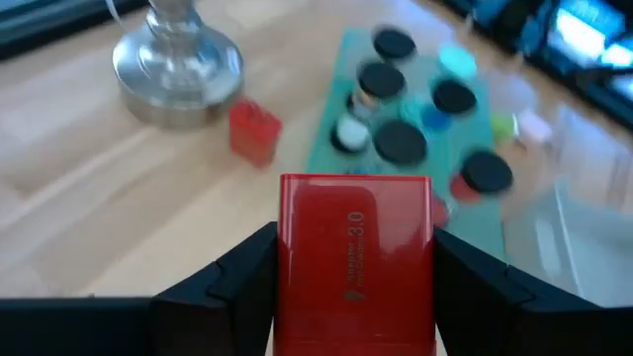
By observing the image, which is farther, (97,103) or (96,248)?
(97,103)

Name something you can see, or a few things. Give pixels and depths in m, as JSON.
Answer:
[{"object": "red block", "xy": [356, 237], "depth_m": 0.088}]

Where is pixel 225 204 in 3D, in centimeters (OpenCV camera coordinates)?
(-9.1, 2.2, 30.7)

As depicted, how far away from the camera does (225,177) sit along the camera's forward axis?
0.320 metres

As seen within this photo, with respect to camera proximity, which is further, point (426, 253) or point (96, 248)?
point (96, 248)

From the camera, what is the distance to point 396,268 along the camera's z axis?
0.087 metres

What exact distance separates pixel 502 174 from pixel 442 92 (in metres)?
0.095

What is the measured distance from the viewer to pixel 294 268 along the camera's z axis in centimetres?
8.7

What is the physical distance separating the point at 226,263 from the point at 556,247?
0.319m

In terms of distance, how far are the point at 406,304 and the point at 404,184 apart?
1.28 inches

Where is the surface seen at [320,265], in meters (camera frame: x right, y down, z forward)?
(0.000, 0.023, 0.087)

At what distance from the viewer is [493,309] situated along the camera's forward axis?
0.065m

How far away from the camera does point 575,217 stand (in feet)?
1.186

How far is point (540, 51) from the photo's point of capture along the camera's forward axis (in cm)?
54.8

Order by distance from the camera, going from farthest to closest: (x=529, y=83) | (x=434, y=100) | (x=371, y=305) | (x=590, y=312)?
(x=529, y=83), (x=434, y=100), (x=371, y=305), (x=590, y=312)

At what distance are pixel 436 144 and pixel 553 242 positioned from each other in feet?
0.560

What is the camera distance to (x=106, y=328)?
0.117ft

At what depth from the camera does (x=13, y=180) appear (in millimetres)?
270
